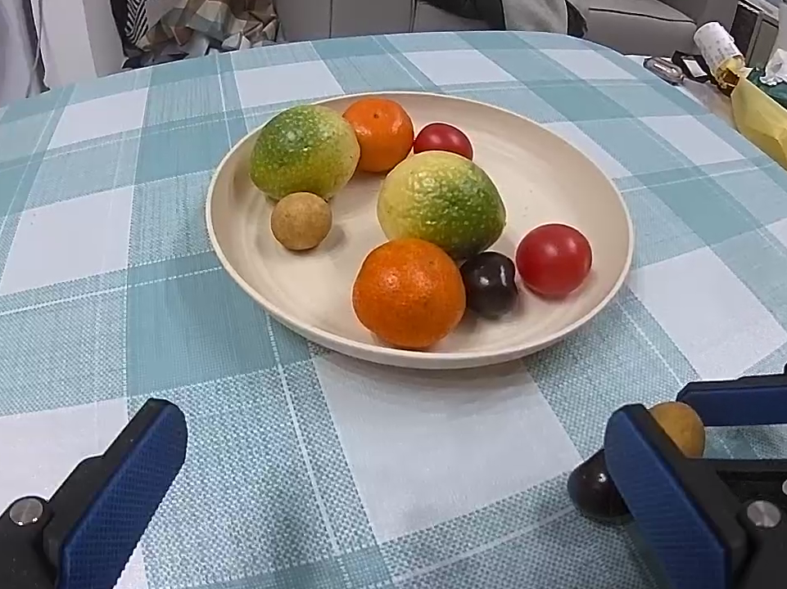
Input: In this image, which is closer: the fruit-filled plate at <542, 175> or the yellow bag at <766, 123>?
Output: fruit-filled plate
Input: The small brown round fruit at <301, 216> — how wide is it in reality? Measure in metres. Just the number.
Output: 0.026
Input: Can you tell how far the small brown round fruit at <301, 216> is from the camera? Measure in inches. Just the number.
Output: 8.3
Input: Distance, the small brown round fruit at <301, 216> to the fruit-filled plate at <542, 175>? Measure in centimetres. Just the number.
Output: 14.2
